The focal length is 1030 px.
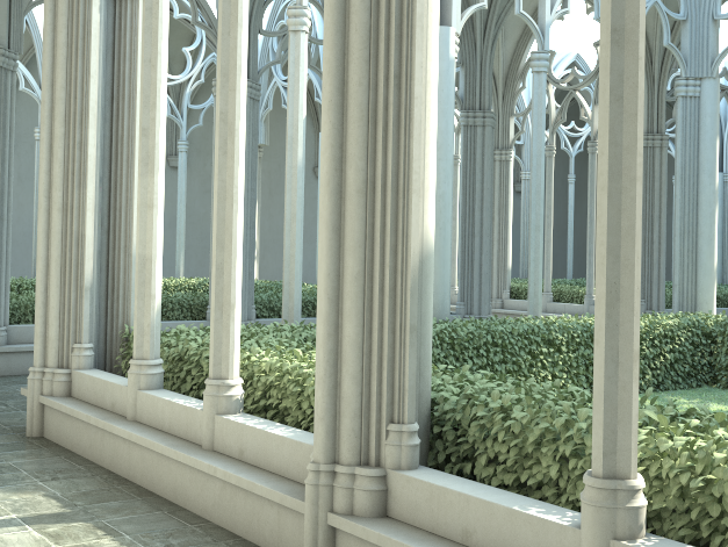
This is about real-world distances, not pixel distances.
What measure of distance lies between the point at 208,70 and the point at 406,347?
24.0 m

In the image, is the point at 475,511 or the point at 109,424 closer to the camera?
the point at 475,511

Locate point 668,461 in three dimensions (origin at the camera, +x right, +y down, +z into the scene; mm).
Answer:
(1223, 756, 4115)

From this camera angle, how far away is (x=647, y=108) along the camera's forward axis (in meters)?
20.0

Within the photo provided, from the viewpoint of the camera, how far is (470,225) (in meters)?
17.5

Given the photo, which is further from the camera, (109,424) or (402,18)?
(109,424)

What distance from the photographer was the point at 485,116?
17.4 meters

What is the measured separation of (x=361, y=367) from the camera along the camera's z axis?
510 cm

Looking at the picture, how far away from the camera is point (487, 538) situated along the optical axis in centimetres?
443

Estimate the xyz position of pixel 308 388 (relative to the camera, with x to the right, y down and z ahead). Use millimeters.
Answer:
(-343, 710, 6440)

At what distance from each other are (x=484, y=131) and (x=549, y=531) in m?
13.8

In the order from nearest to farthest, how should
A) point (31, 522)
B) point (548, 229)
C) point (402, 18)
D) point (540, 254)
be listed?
point (402, 18) < point (31, 522) < point (540, 254) < point (548, 229)

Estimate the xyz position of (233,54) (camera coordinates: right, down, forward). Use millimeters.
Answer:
(-830, -1404, 6586)

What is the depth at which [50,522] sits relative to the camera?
6.23 metres

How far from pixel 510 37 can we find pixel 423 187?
18922mm

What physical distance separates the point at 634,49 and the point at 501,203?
20139 millimetres

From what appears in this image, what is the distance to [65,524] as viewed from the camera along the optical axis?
20.3 ft

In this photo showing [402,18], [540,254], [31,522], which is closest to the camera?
[402,18]

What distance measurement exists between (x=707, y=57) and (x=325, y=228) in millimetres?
10030

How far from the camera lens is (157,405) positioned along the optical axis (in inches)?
290

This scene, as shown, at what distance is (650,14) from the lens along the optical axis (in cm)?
1955

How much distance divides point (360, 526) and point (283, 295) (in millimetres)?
5572

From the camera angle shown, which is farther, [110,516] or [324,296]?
[110,516]
